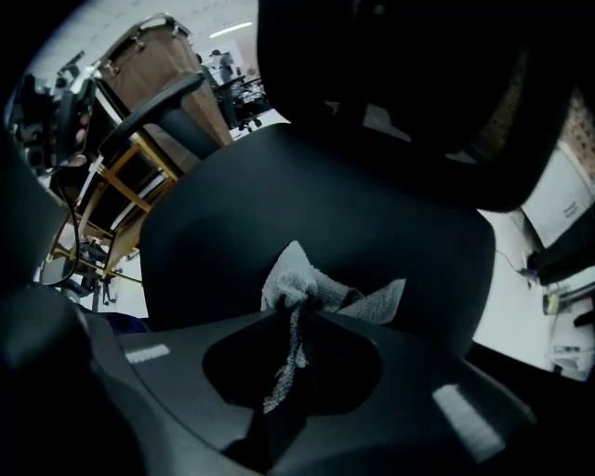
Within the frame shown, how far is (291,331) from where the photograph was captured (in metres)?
0.10

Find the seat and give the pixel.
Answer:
(316,195)

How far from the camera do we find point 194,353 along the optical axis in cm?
4.4

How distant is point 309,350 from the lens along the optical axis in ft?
0.30

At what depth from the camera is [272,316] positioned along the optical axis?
89 mm

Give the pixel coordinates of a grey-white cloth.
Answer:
(311, 284)

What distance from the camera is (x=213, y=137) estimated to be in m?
0.50

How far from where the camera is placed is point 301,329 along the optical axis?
0.10m
